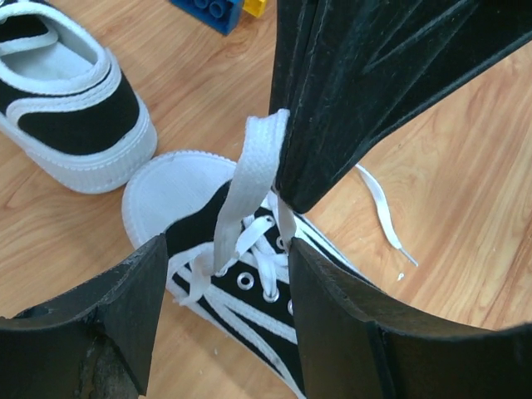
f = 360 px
Centering the tool tip on the shoe @ 30,100 calls for a sideways translation of 10.3 cm left.
